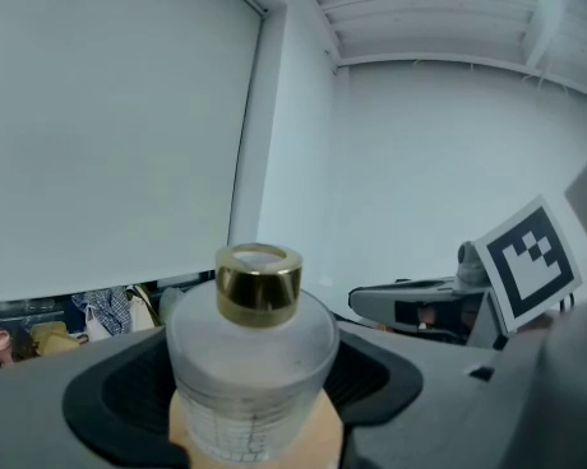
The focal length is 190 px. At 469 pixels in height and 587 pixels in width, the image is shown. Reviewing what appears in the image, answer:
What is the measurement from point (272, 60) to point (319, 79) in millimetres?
648

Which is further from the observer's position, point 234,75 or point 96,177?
point 234,75

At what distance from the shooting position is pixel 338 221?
2005mm

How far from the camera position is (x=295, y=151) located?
1315mm

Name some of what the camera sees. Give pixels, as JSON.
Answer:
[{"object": "small container", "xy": [252, 357]}]

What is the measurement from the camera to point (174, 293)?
844mm

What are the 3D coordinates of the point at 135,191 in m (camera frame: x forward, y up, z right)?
(0.634, 0.187, -0.656)

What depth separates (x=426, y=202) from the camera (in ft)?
5.497

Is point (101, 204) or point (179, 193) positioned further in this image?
point (179, 193)

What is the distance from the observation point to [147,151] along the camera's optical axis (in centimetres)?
63.8

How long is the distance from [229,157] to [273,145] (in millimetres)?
278

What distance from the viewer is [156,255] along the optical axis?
776 mm

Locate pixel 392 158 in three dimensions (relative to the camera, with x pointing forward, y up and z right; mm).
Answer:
(1778, 718, 977)

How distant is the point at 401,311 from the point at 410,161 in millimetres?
2015

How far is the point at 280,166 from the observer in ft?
3.906

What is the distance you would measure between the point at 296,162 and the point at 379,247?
3.757ft

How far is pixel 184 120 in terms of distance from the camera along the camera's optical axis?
2.479ft

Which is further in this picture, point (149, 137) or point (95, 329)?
point (149, 137)
